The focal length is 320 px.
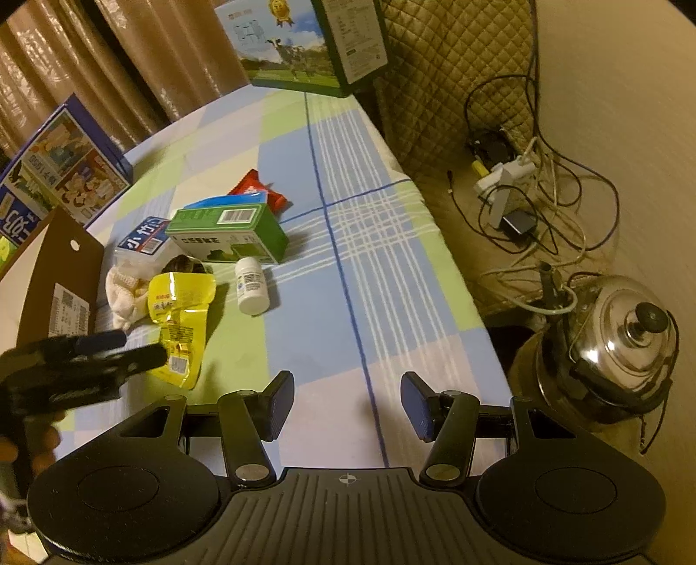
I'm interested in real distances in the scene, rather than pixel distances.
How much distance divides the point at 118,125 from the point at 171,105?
0.327 meters

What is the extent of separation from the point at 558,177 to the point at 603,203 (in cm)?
15.3

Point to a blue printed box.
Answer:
(57, 173)

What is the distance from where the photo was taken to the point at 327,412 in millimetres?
227

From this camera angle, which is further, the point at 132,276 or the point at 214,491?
the point at 132,276

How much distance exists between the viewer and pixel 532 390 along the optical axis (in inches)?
18.28

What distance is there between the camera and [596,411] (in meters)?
0.337

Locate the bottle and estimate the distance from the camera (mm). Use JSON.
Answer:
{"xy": [250, 286], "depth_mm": 268}

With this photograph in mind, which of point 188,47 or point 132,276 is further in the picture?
point 188,47

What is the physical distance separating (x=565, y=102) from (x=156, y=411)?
32.46 inches

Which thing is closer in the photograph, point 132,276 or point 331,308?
point 331,308

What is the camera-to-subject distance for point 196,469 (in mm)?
54

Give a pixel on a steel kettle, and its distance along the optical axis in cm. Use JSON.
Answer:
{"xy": [622, 343], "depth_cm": 31.4}

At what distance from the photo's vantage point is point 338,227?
308 mm

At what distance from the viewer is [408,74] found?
530 mm

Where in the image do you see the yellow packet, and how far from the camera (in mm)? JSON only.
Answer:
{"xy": [182, 304], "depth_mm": 270}

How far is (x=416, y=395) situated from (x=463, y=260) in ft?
1.847

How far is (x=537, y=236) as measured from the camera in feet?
1.904

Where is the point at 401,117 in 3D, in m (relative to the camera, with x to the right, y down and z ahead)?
(0.117, -0.396, 0.621)

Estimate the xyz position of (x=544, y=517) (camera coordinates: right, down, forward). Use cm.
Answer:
(3.4, 3.8, 3.9)

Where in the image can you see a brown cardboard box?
(57, 270)

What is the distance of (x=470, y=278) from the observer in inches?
23.66
